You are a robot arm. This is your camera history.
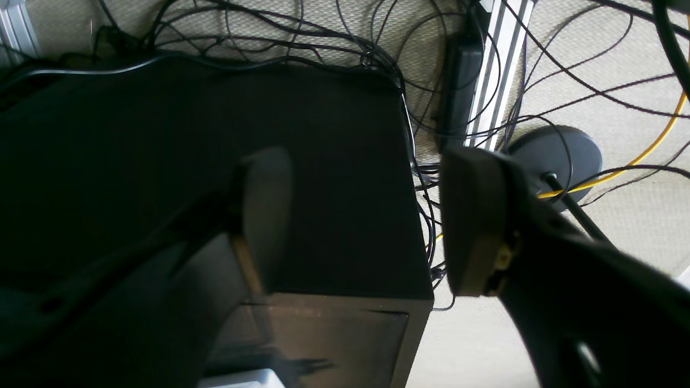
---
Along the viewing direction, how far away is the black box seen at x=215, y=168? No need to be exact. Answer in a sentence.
The depth is 339 mm.
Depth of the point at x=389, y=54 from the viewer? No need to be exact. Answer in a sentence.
I'd estimate 592 mm.
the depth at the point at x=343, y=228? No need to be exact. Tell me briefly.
Maybe 279 mm.
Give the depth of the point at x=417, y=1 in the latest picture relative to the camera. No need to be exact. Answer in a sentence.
The depth is 540 mm.
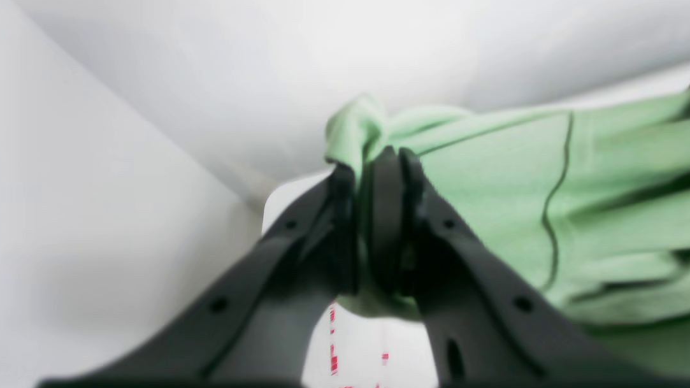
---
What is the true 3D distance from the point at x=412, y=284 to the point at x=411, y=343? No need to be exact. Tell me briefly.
401 mm or so.
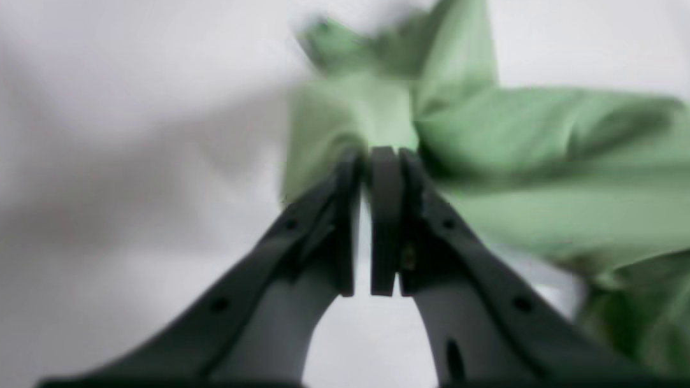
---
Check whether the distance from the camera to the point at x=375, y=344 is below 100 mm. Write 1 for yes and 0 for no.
0
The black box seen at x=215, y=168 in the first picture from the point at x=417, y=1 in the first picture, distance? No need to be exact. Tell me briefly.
Straight line: 422 mm.
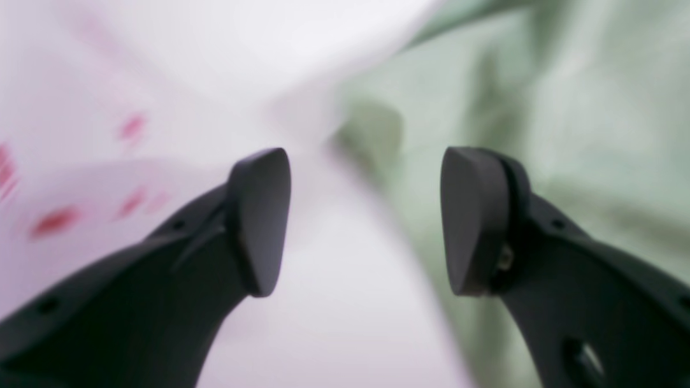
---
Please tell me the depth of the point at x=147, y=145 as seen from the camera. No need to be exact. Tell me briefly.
Around 188 mm.
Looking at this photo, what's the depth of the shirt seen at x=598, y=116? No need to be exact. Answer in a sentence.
It's 147 mm away.
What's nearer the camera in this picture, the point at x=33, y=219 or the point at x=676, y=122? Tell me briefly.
Looks like the point at x=676, y=122.
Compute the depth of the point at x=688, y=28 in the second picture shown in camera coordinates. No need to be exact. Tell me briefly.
Approximately 465 mm.
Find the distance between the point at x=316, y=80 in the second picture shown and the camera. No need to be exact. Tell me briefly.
Estimated at 595 mm.
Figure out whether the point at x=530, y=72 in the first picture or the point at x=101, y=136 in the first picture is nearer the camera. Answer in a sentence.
That's the point at x=101, y=136 in the first picture.
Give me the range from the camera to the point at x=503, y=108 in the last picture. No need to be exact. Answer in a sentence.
That's 154 mm.
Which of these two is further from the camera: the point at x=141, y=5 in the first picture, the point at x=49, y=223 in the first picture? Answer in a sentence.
The point at x=141, y=5 in the first picture, it's more distant.
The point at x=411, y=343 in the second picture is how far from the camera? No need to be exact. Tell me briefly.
About 456 mm.
